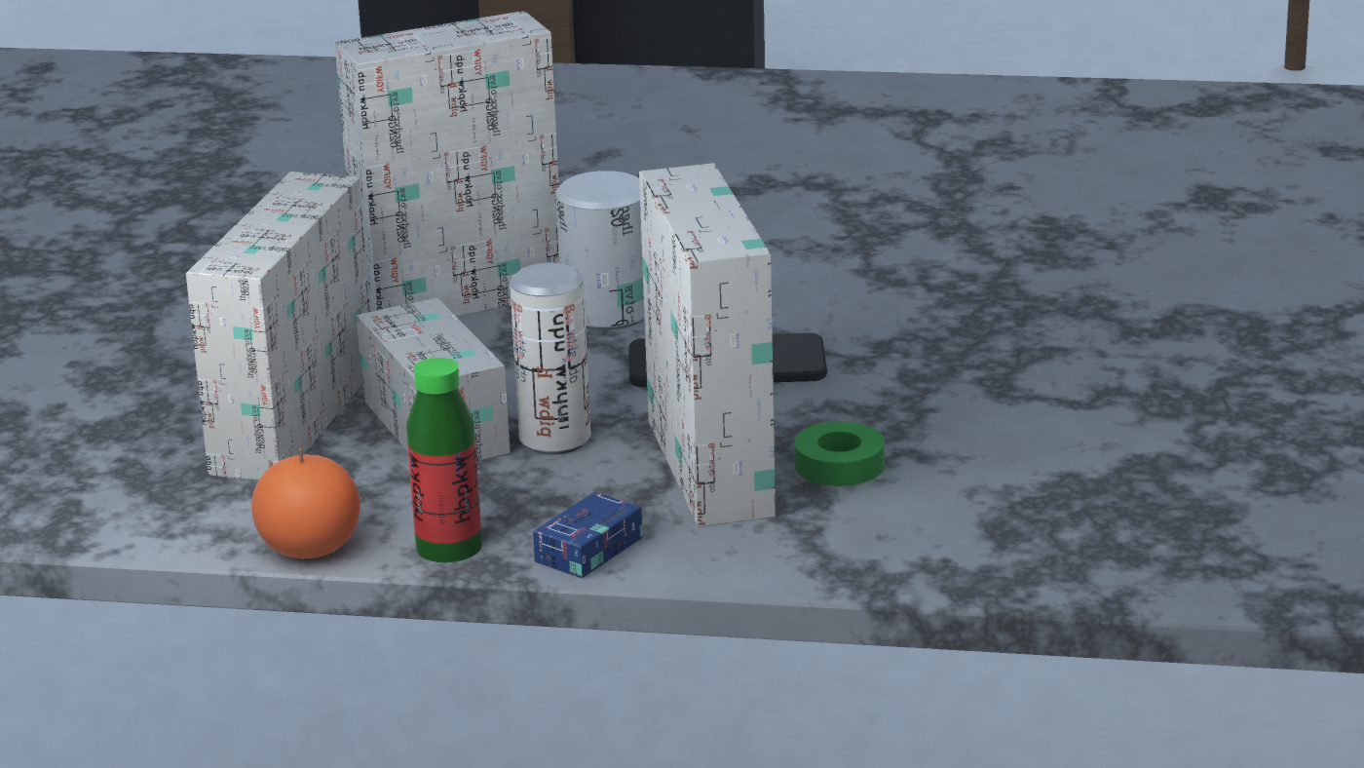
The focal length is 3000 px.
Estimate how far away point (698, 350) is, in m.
2.034
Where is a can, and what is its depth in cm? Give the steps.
Location: (603, 245)
Opposite edges: (596, 172), (602, 329)
Span in pixels = sqrt((602 - 596)**2 + (329 - 172)**2) = 157 px
Actual span ~ 12.6 cm
Depth = focal length * actual span / span in pixels = 3000 * 12.6 / 157 = 240.8 cm
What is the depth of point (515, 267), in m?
2.426
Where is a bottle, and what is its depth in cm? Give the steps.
Location: (442, 465)
Opposite edges: (435, 357), (450, 561)
Span in pixels = sqrt((450 - 435)**2 + (561 - 357)**2) = 205 px
Actual span ~ 14.4 cm
Depth = focal length * actual span / span in pixels = 3000 * 14.4 / 205 = 210.7 cm
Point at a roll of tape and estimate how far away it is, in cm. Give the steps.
Location: (839, 453)
Opposite edges: (795, 453), (884, 453)
Span in pixels = 884 - 795 = 89 px
Actual span ~ 6.3 cm
Depth = focal length * actual span / span in pixels = 3000 * 6.3 / 89 = 212.4 cm
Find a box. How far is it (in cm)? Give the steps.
Location: (452, 158)
Opposite edges: (441, 24), (466, 314)
Span in pixels = sqrt((466 - 441)**2 + (314 - 24)**2) = 291 px
Actual span ~ 23.5 cm
Depth = focal length * actual span / span in pixels = 3000 * 23.5 / 291 = 242.3 cm
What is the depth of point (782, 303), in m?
2.428
